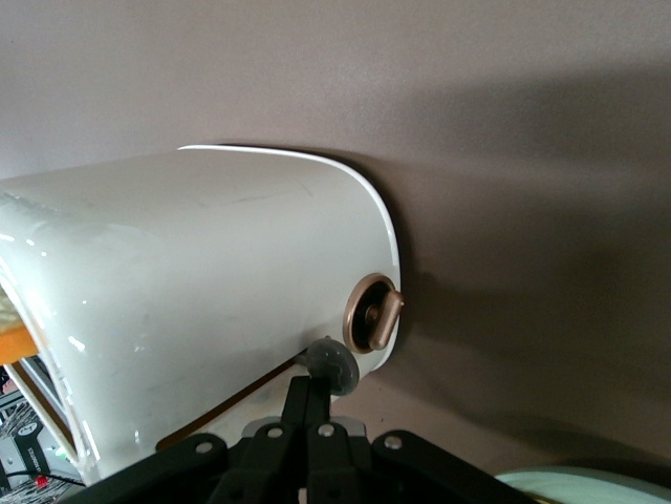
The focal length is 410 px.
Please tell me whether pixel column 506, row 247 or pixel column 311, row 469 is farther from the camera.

pixel column 506, row 247

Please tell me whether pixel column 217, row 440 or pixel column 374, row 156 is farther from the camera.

pixel column 374, row 156

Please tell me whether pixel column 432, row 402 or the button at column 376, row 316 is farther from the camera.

pixel column 432, row 402

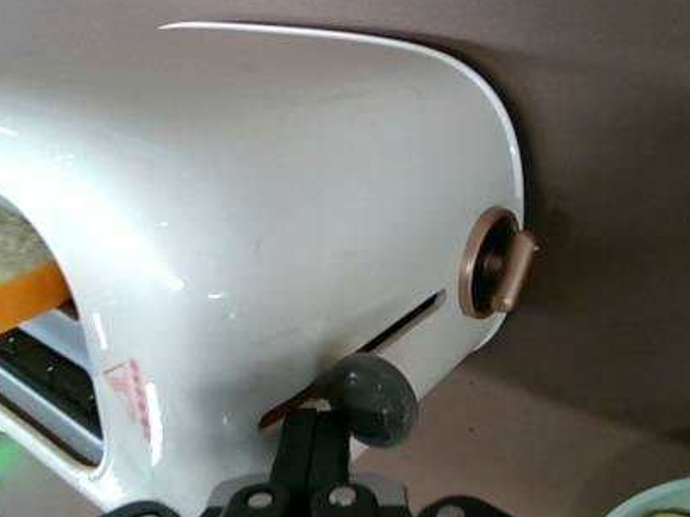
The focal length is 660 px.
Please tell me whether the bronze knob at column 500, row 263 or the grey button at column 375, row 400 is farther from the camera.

the bronze knob

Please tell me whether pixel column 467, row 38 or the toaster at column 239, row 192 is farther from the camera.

pixel column 467, row 38

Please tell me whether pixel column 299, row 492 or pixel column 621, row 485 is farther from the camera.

pixel column 621, row 485

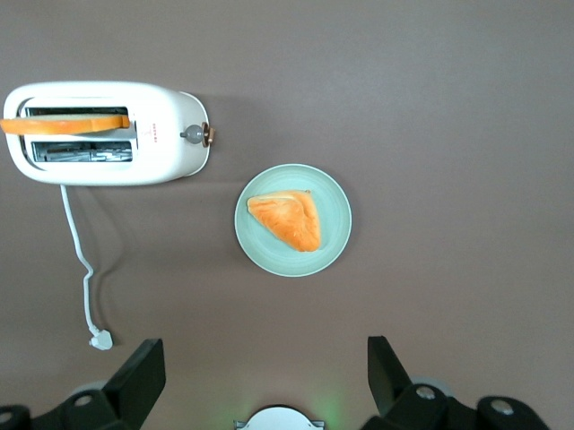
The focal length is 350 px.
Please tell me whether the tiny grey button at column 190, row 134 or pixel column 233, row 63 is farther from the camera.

pixel column 233, row 63

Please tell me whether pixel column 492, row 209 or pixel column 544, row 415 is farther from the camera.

pixel column 544, row 415

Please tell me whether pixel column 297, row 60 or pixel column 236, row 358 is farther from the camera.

pixel column 236, row 358

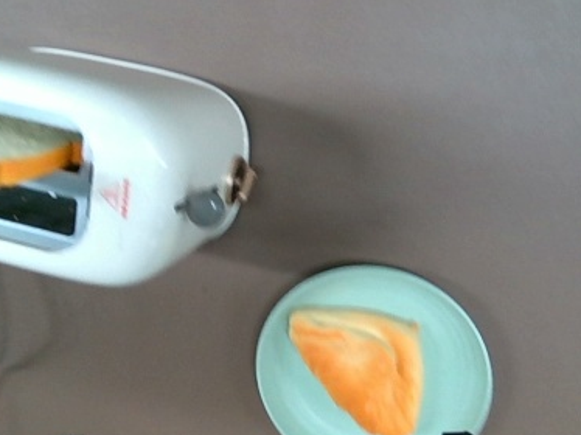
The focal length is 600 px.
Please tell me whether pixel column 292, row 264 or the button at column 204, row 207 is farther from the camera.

pixel column 292, row 264

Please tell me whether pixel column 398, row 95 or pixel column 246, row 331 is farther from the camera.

pixel column 246, row 331

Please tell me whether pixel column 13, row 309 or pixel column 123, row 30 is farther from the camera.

pixel column 13, row 309

